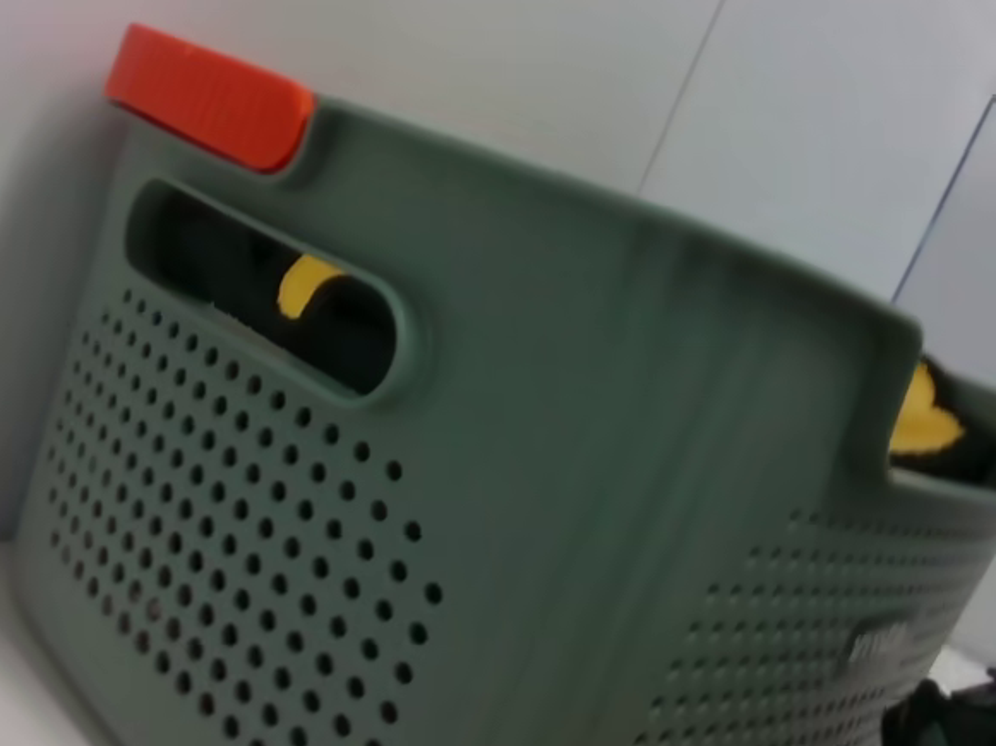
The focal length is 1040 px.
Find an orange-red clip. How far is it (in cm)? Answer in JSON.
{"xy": [211, 98], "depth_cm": 28.7}
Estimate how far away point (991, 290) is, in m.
0.80
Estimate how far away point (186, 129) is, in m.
0.29
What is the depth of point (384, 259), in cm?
25.2
